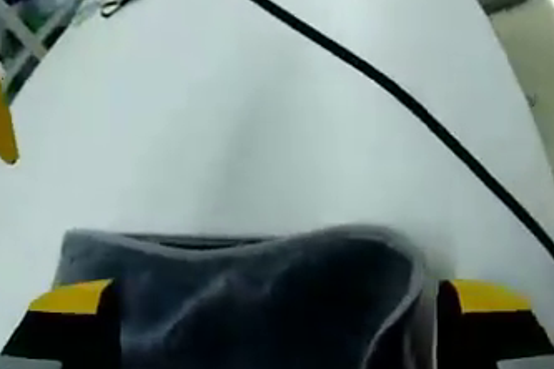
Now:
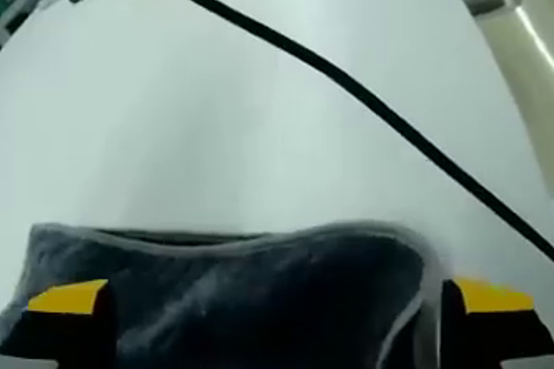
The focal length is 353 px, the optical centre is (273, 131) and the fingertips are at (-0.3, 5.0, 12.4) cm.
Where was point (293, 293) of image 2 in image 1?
[292, 293]
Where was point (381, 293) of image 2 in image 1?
[372, 294]
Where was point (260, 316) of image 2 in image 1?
[263, 315]
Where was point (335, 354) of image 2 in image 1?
[327, 352]
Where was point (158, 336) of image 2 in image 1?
[170, 333]
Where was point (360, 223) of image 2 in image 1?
[354, 226]
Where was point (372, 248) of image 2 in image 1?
[363, 250]
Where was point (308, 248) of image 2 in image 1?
[307, 250]
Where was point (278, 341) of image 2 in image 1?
[277, 338]
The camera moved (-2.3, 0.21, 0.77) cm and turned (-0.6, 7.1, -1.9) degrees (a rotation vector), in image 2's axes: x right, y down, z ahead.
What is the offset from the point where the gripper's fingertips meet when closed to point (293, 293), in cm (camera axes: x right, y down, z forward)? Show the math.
Match in image 1: (292, 293)
Lens distortion: significant, but it mostly cancels in the depth
Without the rotation = (292, 293) rotated by (0.6, -7.1, 1.9) degrees = (243, 289)
Disparity in x = 243 − 293 = -50 px
Pixels from centre = 243 − 273 = -30 px
Depth = (focal length × move right − pixels from centre × move ahead) / disparity = (353 × (-2.3) − (-30) × 0.77) / (-50) = (-811.9 − (-23.1)) / (-50) = -788.8 / (-50) = 15.8 cm
Right of the camera ≈ 1.0 cm
Down from the camera ≈ 7.8 cm
Offset = (right, down, depth) − fingertips = (1.0, 7.8, 15.8) − (-0.3, 5.0, 12.4) = (1.3, 2.8, 3.4) cm
Would closing now pinch that exact spot? no
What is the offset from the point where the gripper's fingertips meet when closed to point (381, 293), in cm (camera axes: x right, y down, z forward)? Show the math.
Match in image 1: (372, 294)
Lens distortion: significant, but it mostly cancels in the depth
Without the rotation = (372, 294) rotated by (0.6, -7.1, 1.9) degrees = (321, 288)
Disparity in x = 321 − 381 = -60 px
Pixels from centre = 321 − 273 = 48 px
Depth = (focal length × move right − pixels from centre × move ahead) / disparity = (353 × (-2.3) − 48 × 0.77) / (-60) = (-811.9 − 36.96) / (-60) = -848.86 / (-60) = 14.1 cm
Right of the camera ≈ 4.9 cm
Down from the camera ≈ 7.2 cm
Offset = (right, down, depth) − fingertips = (4.9, 7.2, 14.1) − (-0.3, 5.0, 12.4) = (5.2, 2.2, 1.7) cm
Would closing now pinch that exact spot? no
